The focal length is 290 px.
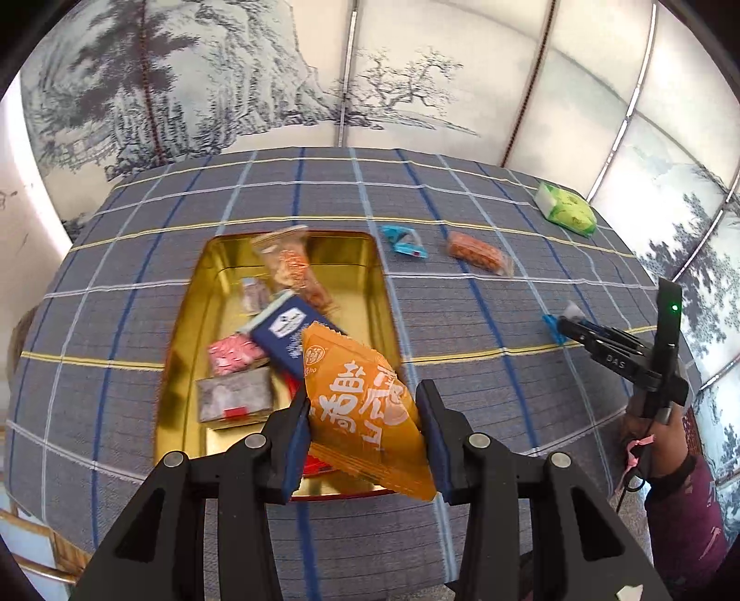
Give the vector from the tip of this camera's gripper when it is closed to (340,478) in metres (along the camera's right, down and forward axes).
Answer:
(-0.020, 0.086, 0.056)

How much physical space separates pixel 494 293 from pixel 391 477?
280mm

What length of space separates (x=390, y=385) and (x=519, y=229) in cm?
45.4

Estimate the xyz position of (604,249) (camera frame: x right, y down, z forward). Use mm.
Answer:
(537, -150, 472)

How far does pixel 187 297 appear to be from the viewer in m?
0.208

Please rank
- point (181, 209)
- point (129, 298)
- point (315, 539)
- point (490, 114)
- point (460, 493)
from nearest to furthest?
1. point (460, 493)
2. point (315, 539)
3. point (129, 298)
4. point (181, 209)
5. point (490, 114)

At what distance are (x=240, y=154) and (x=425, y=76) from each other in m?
0.478

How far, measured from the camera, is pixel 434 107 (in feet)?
1.898

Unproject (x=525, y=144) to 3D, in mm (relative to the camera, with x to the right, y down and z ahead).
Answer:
(476, -517, 654)

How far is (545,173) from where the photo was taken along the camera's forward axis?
0.733 m

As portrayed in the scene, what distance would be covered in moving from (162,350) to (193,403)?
0.072 m

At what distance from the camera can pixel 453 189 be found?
475 mm

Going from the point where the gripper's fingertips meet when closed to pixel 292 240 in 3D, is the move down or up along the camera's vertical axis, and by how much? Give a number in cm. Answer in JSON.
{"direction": "up", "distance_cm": 10.6}

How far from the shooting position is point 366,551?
0.155 m

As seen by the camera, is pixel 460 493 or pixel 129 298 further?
pixel 129 298

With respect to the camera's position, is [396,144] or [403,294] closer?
[403,294]

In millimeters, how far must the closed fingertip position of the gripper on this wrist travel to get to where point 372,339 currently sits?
135

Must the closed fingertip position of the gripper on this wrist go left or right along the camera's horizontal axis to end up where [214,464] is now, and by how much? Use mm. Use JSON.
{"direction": "left", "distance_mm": 46}

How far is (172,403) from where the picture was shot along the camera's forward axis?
6.67 inches

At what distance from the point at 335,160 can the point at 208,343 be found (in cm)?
42.0

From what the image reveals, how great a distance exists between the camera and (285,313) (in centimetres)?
22.7

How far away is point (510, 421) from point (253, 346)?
0.236 m

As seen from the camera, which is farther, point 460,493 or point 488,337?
point 488,337

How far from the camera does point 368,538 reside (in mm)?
161

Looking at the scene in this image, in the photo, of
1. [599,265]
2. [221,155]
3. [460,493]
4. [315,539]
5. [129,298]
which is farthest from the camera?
[221,155]

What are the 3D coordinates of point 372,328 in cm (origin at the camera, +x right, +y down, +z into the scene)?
(0.4, 1.3, 27.0)

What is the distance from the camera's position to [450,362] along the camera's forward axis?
0.260m
